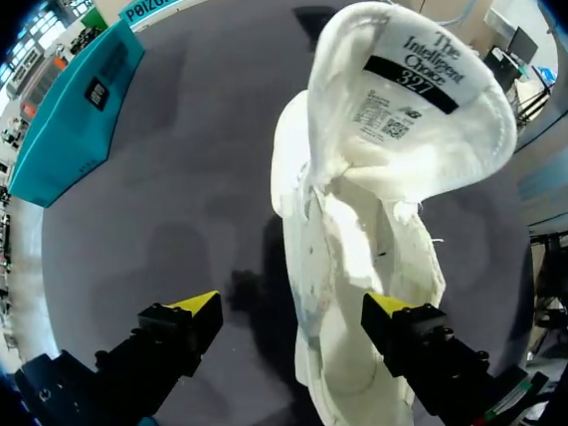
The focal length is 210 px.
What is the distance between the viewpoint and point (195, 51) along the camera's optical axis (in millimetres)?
292

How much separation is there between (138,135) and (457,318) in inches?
19.08

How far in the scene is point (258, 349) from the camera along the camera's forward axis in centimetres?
17.0

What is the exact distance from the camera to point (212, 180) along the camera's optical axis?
8.47 inches

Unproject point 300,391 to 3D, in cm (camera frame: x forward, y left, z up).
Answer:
(15.4, -1.4, -17.9)

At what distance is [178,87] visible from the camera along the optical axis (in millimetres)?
264

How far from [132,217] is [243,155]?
6.31 inches

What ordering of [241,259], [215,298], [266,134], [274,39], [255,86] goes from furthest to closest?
1. [274,39]
2. [255,86]
3. [266,134]
4. [241,259]
5. [215,298]

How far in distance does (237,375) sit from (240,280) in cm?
10.5

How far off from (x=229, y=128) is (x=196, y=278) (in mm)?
170

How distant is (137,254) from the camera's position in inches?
7.98

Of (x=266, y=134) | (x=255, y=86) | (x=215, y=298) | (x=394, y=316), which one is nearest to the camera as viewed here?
(x=394, y=316)

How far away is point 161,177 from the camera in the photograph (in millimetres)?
223

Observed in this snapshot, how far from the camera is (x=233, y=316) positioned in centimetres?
18.0

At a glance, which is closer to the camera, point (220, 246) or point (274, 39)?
point (220, 246)

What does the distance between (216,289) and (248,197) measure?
0.096 metres

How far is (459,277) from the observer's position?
0.543 ft

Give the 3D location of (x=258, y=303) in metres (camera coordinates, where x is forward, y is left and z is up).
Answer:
(0.181, 0.025, -0.083)

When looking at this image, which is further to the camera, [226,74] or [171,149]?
[226,74]

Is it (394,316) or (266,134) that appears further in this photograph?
(266,134)

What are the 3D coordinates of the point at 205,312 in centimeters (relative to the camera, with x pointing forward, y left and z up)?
(8.5, 3.7, -4.6)

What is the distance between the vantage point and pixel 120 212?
0.218m

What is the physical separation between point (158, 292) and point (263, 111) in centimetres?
24.0
